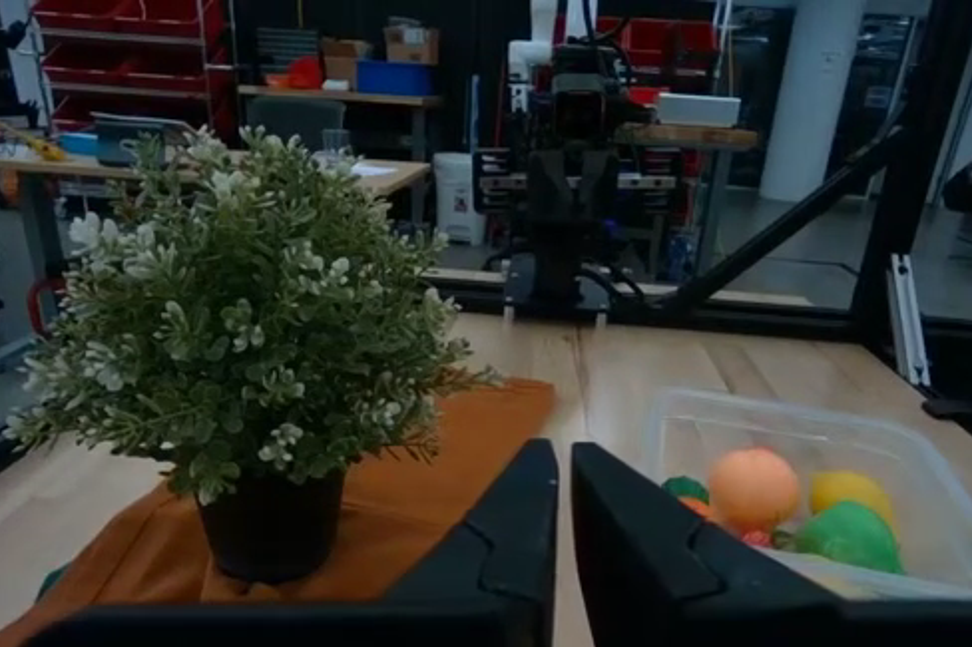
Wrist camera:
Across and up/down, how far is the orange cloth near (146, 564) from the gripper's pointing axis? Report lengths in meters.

0.202 meters to the left; 0.160 meters down

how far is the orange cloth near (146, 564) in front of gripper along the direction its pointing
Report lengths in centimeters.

About 18.6 centimeters

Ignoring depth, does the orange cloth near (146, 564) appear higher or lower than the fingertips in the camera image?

Lower

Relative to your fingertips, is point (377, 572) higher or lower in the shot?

Lower

